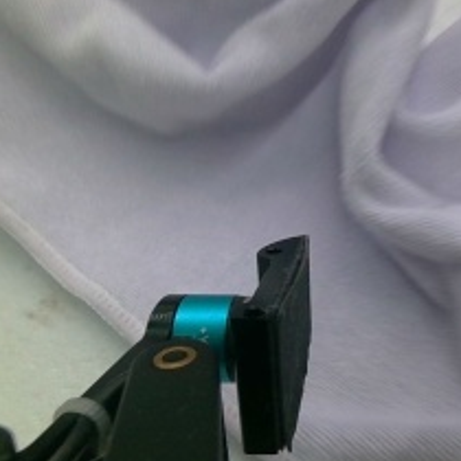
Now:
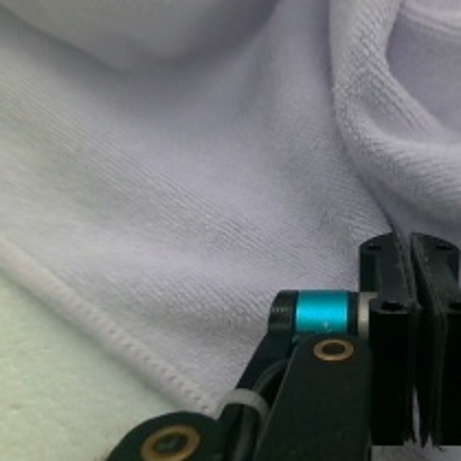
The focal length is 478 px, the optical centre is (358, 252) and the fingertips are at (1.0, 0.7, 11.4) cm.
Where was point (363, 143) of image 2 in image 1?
[366, 212]
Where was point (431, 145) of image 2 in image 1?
[421, 210]
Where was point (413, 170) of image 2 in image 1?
[408, 227]
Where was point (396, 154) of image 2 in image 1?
[393, 216]
